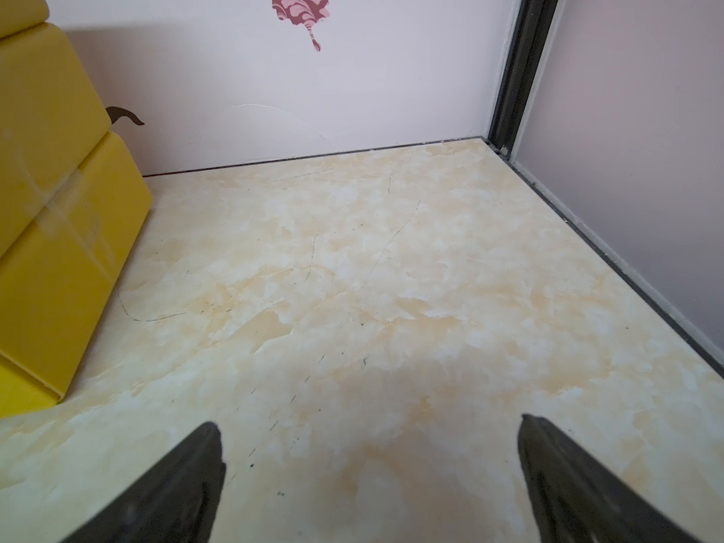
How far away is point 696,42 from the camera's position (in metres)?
0.243

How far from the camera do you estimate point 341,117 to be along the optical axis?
0.427m

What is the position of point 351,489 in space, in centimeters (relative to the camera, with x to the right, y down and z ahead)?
(-0.5, 10.7, 16.9)

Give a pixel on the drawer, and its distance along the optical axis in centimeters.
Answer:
(26, 210), 18.7 centimeters

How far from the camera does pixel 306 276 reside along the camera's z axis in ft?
0.883

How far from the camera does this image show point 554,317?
23.8 centimetres

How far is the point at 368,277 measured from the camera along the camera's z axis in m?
0.267

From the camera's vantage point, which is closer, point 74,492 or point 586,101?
point 74,492

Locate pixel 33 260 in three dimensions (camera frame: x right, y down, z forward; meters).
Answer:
(-0.191, -0.006, 0.187)

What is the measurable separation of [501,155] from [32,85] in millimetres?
490

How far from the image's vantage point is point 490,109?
0.461 metres

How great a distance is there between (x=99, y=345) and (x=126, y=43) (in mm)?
312

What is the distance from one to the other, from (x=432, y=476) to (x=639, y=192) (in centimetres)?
33.1

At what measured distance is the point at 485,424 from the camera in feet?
0.617

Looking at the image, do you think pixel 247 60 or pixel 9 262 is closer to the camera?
pixel 9 262

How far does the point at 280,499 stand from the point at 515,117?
502 mm

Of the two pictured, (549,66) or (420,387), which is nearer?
(420,387)

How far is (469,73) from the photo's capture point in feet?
1.394
